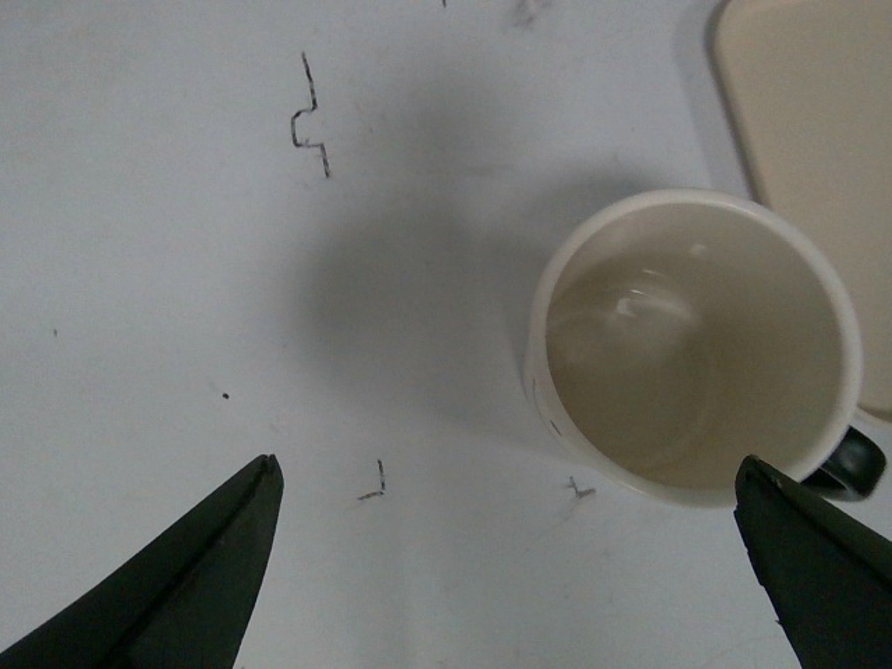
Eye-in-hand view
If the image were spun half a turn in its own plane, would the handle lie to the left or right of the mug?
left
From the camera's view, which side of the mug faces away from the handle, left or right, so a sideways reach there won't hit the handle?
left
